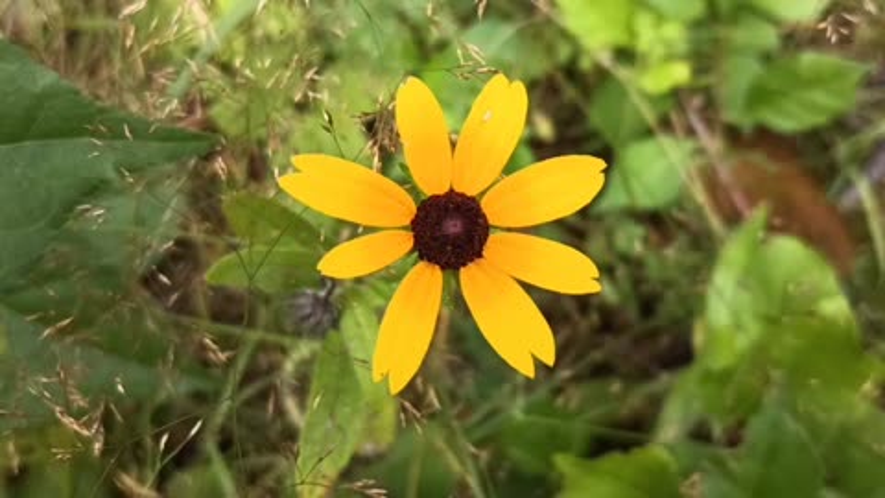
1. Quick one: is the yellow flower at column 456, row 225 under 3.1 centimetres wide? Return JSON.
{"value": false}
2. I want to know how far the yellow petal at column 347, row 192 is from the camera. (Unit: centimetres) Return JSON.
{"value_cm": 37.2}
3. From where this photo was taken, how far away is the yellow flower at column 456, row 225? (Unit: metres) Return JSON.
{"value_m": 0.371}
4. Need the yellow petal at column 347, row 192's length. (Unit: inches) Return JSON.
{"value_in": 1.0}
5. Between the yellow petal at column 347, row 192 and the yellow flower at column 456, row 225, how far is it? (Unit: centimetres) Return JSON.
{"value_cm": 2.1}
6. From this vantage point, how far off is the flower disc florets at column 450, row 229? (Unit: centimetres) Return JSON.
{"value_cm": 37.0}
